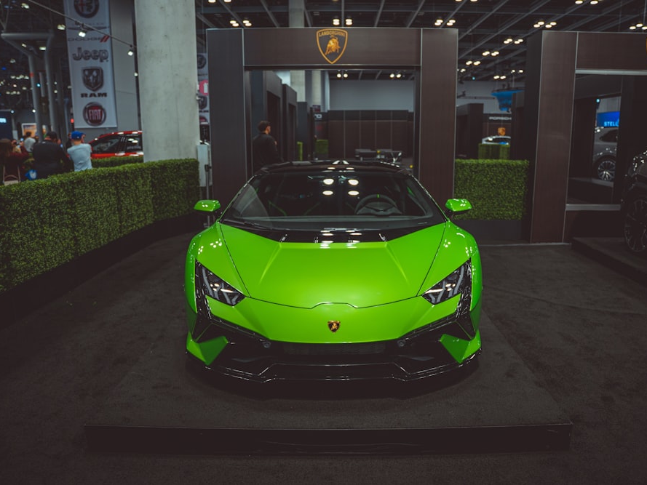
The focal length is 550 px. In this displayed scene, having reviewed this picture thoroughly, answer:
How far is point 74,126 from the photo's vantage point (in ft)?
63.1

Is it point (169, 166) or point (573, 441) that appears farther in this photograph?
point (169, 166)

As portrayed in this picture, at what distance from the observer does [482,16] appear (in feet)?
79.6

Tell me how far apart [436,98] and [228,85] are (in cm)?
336

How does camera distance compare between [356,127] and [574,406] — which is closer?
[574,406]

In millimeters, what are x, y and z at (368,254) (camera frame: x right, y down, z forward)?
(273, 70, 3294)

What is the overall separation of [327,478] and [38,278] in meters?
3.97

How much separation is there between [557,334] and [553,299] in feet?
3.60

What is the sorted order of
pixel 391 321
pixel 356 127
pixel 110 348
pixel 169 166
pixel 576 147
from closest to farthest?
pixel 391 321, pixel 110 348, pixel 169 166, pixel 576 147, pixel 356 127

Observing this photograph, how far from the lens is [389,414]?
2.98 metres

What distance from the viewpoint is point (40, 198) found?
5.34 metres

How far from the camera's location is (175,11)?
1000 centimetres

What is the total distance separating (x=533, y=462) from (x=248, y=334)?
5.24ft

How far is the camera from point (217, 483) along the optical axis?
8.55 ft

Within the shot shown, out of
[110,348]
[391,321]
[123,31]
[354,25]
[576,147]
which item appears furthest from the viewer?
[354,25]

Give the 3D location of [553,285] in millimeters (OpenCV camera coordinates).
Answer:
(2589, 483, 6098)

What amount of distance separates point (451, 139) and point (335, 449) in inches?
274

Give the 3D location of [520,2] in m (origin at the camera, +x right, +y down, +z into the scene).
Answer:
(7.99, -9.76, 22.05)

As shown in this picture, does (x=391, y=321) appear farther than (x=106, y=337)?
No

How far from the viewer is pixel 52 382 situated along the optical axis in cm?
375

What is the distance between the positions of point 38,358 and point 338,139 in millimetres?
32240

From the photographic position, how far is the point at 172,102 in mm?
10264

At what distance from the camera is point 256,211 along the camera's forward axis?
13.3 ft
